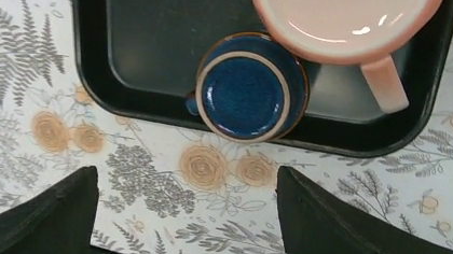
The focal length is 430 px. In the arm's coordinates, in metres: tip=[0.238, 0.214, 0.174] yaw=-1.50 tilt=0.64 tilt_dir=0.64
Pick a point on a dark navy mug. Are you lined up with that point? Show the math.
Dark navy mug: at (250, 96)
Going straight down, the gripper lands at: (247, 109)
Offset right in the picture ≈ 0.002 m
Offset up in the picture ≈ 0.008 m
Picture right, in the arm's axes = (cos(yaw), sin(yaw)) = (cos(-1.50), sin(-1.50)) = (0.071, -0.997)
Picture up, in the arm's axes = (-sin(yaw), cos(yaw)) = (0.997, 0.071)
Move = offset right * picture right + offset up * picture up = 0.002 * (0.071, -0.997) + 0.008 * (0.997, 0.071) = (0.008, -0.001) m
Target = tip + move = (0.238, 0.214) + (0.008, -0.001) = (0.246, 0.213) m
Length of the move = sqrt(0.008^2 + (-0.001)^2) = 0.008 m
Lined up (within 0.02 m)? 0.008 < 0.02, so yes
